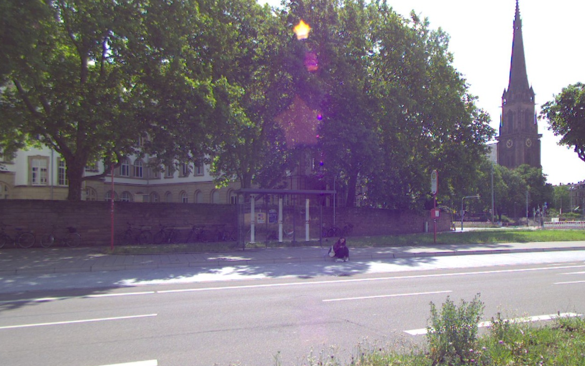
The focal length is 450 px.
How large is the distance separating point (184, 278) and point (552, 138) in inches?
1298

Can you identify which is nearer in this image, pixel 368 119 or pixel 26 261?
pixel 26 261

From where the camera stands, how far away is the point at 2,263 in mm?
14509

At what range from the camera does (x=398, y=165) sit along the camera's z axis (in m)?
39.6

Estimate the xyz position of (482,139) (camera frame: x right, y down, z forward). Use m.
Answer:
(19.52, -4.31, 45.40)

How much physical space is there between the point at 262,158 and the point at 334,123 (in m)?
10.5

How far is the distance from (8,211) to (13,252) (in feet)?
14.4

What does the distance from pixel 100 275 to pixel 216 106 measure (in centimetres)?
946

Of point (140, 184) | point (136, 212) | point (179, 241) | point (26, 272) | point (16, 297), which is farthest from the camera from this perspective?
point (140, 184)

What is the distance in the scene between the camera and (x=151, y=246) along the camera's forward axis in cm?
2026

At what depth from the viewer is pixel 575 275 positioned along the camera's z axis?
432 inches

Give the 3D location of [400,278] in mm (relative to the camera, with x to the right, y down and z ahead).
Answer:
(2744, 2323, 11206)

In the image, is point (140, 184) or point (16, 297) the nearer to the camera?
point (16, 297)

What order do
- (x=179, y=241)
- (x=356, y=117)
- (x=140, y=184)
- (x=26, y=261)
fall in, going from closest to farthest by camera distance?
(x=26, y=261)
(x=179, y=241)
(x=356, y=117)
(x=140, y=184)

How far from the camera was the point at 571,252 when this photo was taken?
1839 cm

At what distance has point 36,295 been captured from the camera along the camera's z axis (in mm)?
10048

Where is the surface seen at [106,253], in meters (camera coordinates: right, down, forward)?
(-6.94, 2.54, 17.27)

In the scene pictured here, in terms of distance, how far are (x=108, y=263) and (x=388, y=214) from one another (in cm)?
3092

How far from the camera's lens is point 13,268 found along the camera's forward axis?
46.0 ft

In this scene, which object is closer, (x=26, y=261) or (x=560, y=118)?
(x=26, y=261)

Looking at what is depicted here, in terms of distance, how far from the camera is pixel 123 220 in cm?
2454

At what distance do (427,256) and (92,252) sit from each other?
42.3 ft

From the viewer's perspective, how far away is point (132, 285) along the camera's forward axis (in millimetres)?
11611
